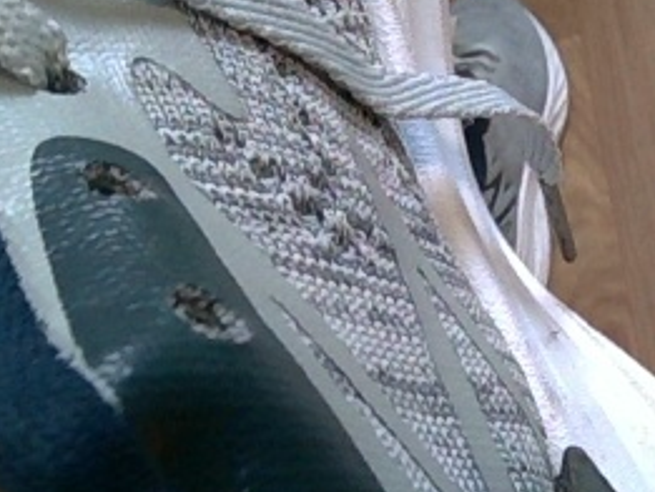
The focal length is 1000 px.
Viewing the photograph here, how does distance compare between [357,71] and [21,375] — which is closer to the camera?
[21,375]

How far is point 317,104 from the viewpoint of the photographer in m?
0.097

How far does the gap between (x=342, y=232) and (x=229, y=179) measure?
0.012 metres

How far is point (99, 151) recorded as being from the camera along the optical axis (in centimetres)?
7.3

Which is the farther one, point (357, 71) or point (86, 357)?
point (357, 71)

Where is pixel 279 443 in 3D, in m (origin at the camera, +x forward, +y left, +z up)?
(0.064, 0.003, -0.013)

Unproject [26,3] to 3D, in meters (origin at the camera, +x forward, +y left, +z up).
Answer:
(0.079, 0.022, 0.018)

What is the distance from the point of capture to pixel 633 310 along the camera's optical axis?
610 millimetres

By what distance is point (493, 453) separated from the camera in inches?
3.23

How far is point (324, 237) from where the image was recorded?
0.085m

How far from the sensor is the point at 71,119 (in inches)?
2.94

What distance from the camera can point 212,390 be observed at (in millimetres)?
63

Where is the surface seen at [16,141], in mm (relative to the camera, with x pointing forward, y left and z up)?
(71, 21, 7)

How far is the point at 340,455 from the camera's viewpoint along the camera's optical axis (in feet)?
0.219

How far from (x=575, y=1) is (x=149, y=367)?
72.5 cm

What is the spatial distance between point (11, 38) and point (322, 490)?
4.0 centimetres

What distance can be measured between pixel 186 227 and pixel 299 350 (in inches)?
0.46

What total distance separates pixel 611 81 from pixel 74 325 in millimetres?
674

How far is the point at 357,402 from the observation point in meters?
0.073
